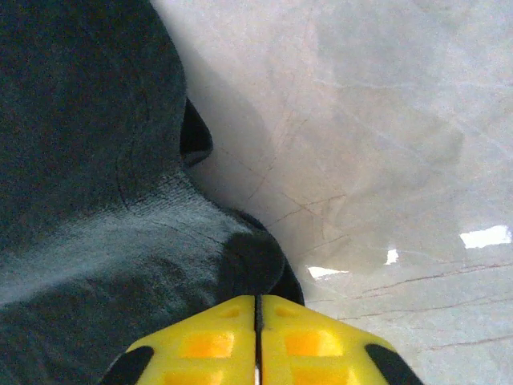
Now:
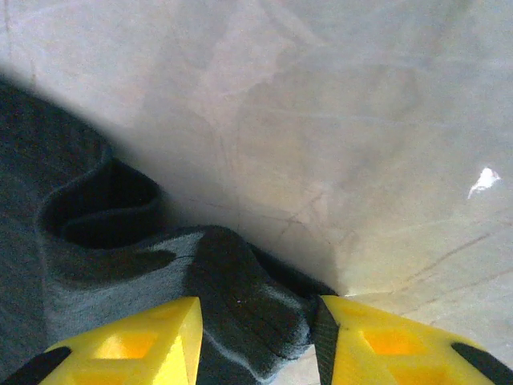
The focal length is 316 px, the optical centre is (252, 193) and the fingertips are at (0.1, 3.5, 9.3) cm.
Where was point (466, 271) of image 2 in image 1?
[412, 299]
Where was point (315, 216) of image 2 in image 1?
[326, 211]
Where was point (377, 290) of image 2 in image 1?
[336, 292]
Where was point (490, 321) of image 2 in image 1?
[404, 344]
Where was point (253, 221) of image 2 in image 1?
[270, 194]
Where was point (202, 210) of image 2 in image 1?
[230, 165]
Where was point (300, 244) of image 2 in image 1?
[298, 229]
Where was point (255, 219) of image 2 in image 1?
[273, 192]
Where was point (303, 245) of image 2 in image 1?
[300, 231]
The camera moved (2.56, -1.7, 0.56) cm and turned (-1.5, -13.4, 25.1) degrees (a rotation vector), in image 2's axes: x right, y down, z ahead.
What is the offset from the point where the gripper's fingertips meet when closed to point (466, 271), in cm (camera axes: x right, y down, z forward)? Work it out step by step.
In image 1: (412, 299)
Lens distortion: small
With the camera's turn undone = (412, 299) rotated by (1.5, 13.4, -25.1) degrees = (552, 199)
Disparity in x = 552 - 466 = 86 px
Pixels from centre = 552 - 252 = 300 px
Depth = (focal length * move right - pixels from centre * move ahead) / disparity = (316 * 2.56 - 300 * 0.56) / 86 = (808.96 - 168) / 86 = 640.96 / 86 = 7.5 cm
Right of the camera = (x - centre x) * depth / focal length = (466 - 252) * 7.5 / 316 = 5.1 cm
Down from the camera = (y - centre y) * depth / focal length = (271 - 193) * 7.5 / 316 = 1.9 cm
From the fingertips = (right, down, depth) - fingertips = (5.1, 1.9, 7.5) - (0.1, 3.5, 9.3) = (5.0, -1.6, -1.8) cm
Between the fingers? no
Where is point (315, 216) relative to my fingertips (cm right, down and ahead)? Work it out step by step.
In image 1: (326, 211)
Lens distortion: small
With the camera's turn undone = (326, 211) rotated by (1.5, 13.4, -25.1) degrees = (407, 151)
Disparity in x = 407 - 315 = 92 px
Pixels from centre = 407 - 252 = 155 px
Depth = (focal length * move right - pixels from centre * move ahead) / disparity = (316 * 2.56 - 155 * 0.56) / 92 = (808.96 - 86.8) / 92 = 722.16 / 92 = 7.8 cm
Right of the camera = (x - centre x) * depth / focal length = (315 - 252) * 7.8 / 316 = 1.6 cm
Down from the camera = (y - centre y) * depth / focal length = (216 - 193) * 7.8 / 316 = 0.6 cm
From the fingertips = (right, down, depth) - fingertips = (1.6, 0.6, 7.8) - (0.1, 3.5, 9.3) = (1.5, -2.9, -1.5) cm
Between the fingers? no
